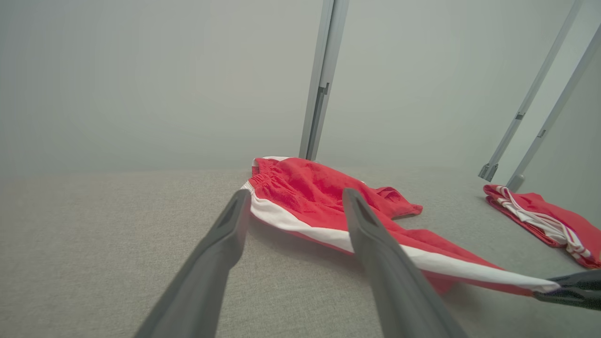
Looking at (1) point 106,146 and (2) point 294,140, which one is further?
(2) point 294,140

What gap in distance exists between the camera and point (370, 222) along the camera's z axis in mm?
84

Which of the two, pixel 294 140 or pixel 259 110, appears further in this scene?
pixel 294 140

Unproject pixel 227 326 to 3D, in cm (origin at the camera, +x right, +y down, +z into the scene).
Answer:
(-5.5, 12.6, 17.8)

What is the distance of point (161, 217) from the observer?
0.902ft

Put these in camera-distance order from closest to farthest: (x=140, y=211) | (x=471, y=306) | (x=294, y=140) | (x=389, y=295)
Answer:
1. (x=389, y=295)
2. (x=471, y=306)
3. (x=140, y=211)
4. (x=294, y=140)

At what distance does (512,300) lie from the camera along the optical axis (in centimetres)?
23.9

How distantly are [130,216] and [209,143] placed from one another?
0.41 meters

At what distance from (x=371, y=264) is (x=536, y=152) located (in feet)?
4.11

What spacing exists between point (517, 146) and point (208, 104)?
1227mm

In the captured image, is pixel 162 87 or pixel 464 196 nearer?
pixel 464 196

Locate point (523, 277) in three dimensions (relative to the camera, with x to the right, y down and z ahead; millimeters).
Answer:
(181, 91, 178)

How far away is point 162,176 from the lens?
370mm

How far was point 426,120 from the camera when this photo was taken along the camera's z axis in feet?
2.84

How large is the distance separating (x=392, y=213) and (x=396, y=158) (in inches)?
25.77

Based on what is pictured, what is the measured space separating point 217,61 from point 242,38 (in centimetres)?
8.4

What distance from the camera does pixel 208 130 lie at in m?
0.64

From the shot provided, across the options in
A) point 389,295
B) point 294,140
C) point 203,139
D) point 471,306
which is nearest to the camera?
point 389,295

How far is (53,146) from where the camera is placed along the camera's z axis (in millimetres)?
528

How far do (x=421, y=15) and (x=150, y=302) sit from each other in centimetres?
89.8

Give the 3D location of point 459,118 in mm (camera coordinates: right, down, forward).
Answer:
(631, -182, 900)

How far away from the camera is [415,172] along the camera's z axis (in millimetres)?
535

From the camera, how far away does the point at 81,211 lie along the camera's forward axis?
26.9cm
